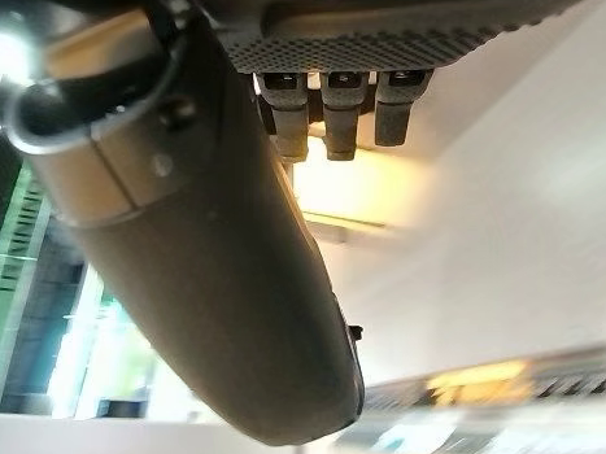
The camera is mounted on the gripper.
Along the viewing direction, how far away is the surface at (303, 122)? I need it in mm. Approximately 142 millimetres.
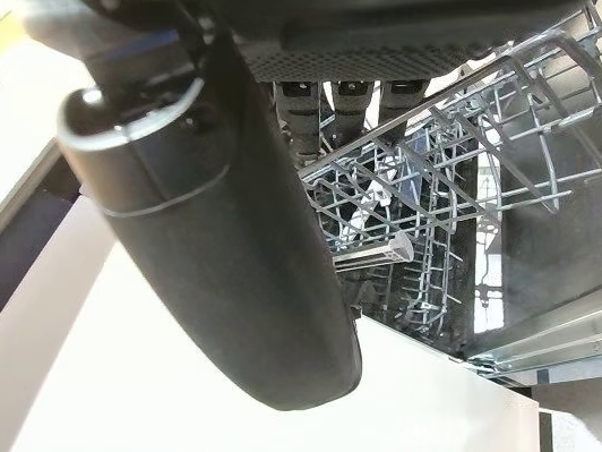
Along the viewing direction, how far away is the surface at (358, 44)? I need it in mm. Approximately 60 millimetres.
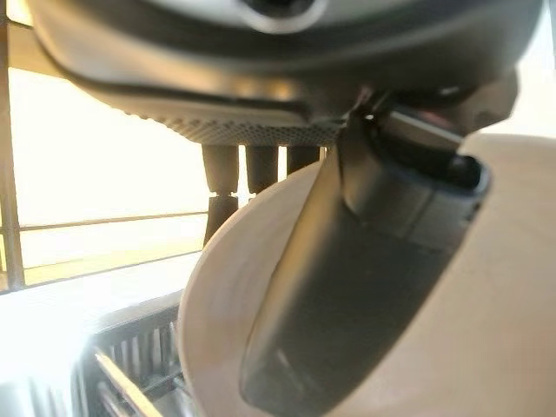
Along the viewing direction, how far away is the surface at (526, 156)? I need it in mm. Approximately 106 millimetres.
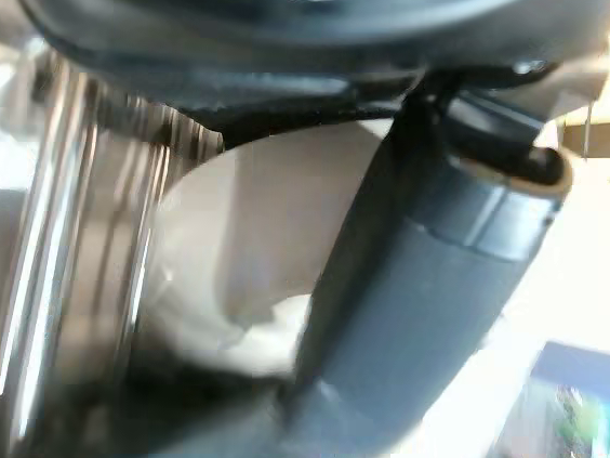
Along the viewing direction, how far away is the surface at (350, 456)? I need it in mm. Approximately 71 millimetres.
